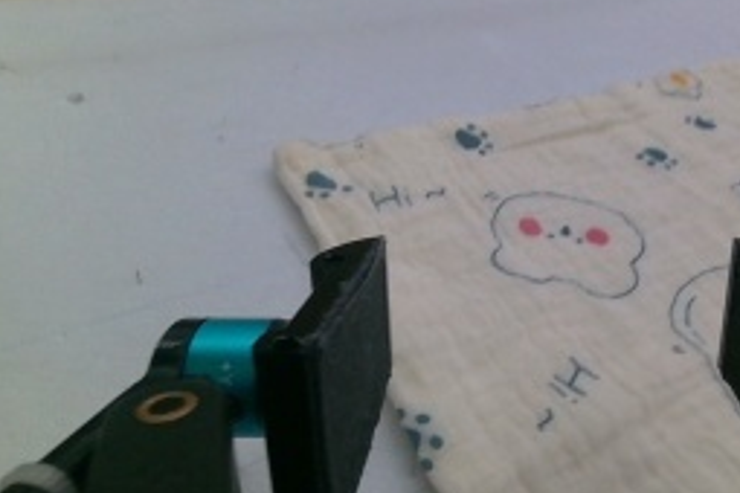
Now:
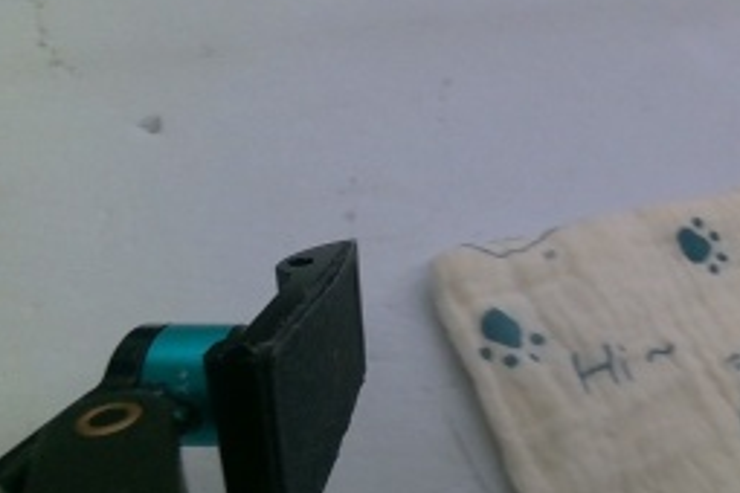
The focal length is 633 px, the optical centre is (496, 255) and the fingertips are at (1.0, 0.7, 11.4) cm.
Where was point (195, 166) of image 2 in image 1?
[108, 119]
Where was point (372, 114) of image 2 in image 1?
[239, 84]
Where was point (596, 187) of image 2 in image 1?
[398, 110]
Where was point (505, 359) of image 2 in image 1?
[321, 194]
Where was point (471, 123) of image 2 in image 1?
[310, 82]
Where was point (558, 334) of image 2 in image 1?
[361, 184]
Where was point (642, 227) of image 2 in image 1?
[430, 130]
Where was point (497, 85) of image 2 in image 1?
[331, 62]
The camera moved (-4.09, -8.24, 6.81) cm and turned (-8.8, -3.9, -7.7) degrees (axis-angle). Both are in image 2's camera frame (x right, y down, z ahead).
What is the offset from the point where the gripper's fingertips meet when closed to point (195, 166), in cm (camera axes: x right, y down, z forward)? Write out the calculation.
Match in image 1: (108, 119)
Lens distortion: small
With the camera's turn undone = (108, 119) rotated by (8.8, 3.9, 7.7) degrees = (175, -29)
Parallax in y = -29 - 166 = -195 px
Pixels from centre = -29 - 255 = -284 px
Depth = (focal length * move down - pixels from centre * move ahead) / parallax = (633 * (-8.24) - (-284) * 6.81) / (-195) = (-5215.92 - (-1934.04)) / (-195) = -3281.88 / (-195) = 16.8 cm
Right of the camera = (x - centre x) * depth / focal length = (195 - 496) * 16.8 / 633 = -8.0 cm
Down from the camera = (y - centre y) * depth / focal length = (166 - 255) * 16.8 / 633 = -2.4 cm
From the fingertips = (right, down, depth) - fingertips = (-8.0, -2.4, 16.8) - (1.0, 0.7, 11.4) = (-9.0, -3.1, 5.4) cm
Is that point where the fingertips would close? no
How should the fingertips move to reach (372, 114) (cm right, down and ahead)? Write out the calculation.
Match in image 1: (239, 84)
Lens distortion: small
With the camera's turn undone = (239, 84) rotated by (8.8, 3.9, 7.7) degrees = (307, -52)
Parallax in y = -52 - 114 = -166 px
Pixels from centre = -52 - 255 = -307 px
Depth = (focal length * move down - pixels from centre * move ahead) / parallax = (633 * (-8.24) - (-307) * 6.81) / (-166) = (-5215.92 - (-2090.67)) / (-166) = -3125.25 / (-166) = 18.8 cm
Right of the camera = (x - centre x) * depth / focal length = (372 - 496) * 18.8 / 633 = -3.7 cm
Down from the camera = (y - centre y) * depth / focal length = (114 - 255) * 18.8 / 633 = -4.2 cm
From the fingertips = (right, down, depth) - fingertips = (-3.7, -4.2, 18.8) - (1.0, 0.7, 11.4) = (-4.7, -4.9, 7.4) cm
Is that point where the fingertips would close? no
